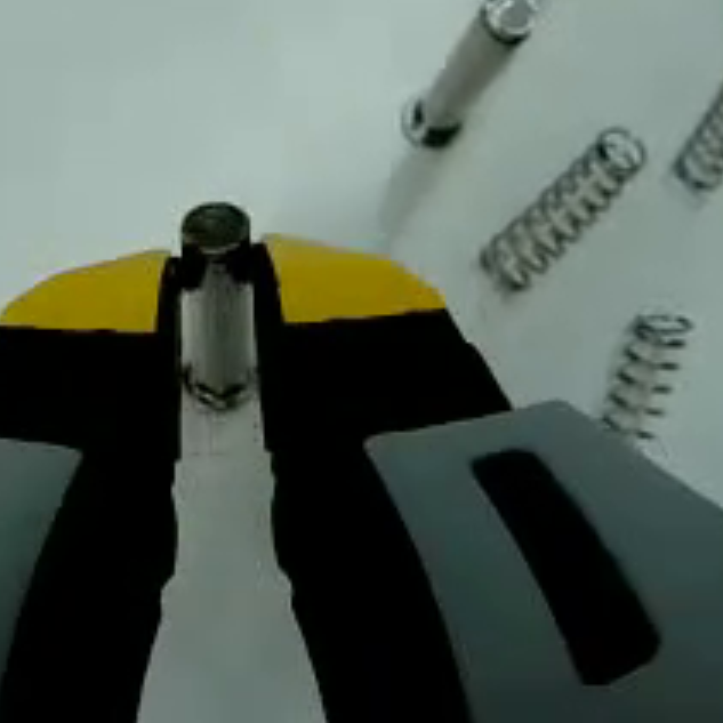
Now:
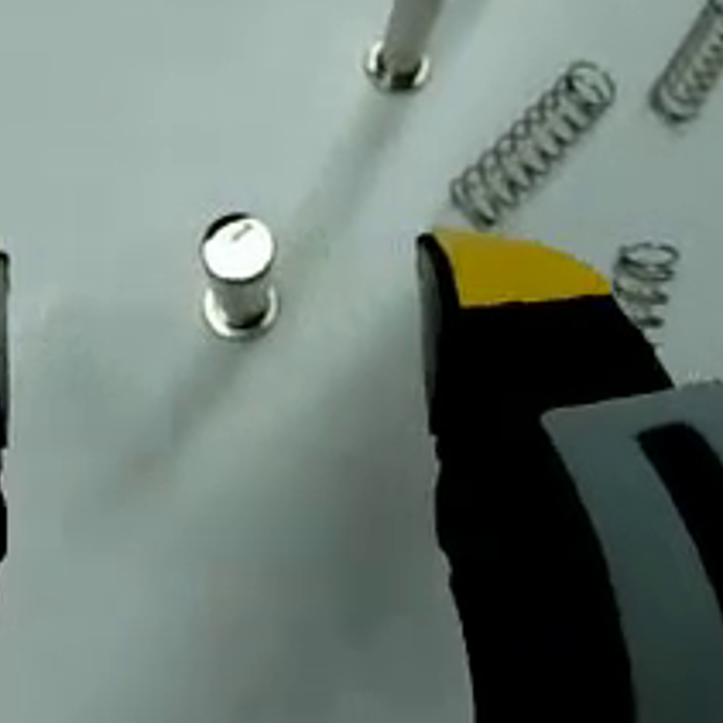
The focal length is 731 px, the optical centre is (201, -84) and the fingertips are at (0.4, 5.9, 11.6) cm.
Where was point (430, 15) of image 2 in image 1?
[480, 82]
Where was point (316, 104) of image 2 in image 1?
[348, 154]
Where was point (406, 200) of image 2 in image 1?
[435, 259]
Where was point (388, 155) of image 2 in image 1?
[421, 214]
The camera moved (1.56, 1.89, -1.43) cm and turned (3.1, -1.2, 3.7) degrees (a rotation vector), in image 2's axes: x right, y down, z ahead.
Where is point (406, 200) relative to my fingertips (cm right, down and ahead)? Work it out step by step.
In image 1: (435, 259)
Lens distortion: too large to triangulate
Depth: about 16.7 cm
Right of the camera: about 5.1 cm
Down from the camera: about 7.1 cm
Offset = (right, down, depth) - fingertips = (5.1, 7.1, 16.7) - (0.4, 5.9, 11.6) = (4.7, 1.2, 5.1) cm
Would the fingertips close on that exact spot? no
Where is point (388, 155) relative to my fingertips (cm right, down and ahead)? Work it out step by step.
In image 1: (421, 214)
Lens distortion: too large to triangulate
Depth: about 17.6 cm
Right of the camera: about 4.8 cm
Down from the camera: about 6.1 cm
Offset = (right, down, depth) - fingertips = (4.8, 6.1, 17.6) - (0.4, 5.9, 11.6) = (4.4, 0.2, 6.0) cm
Would the fingertips close on that exact spot? no
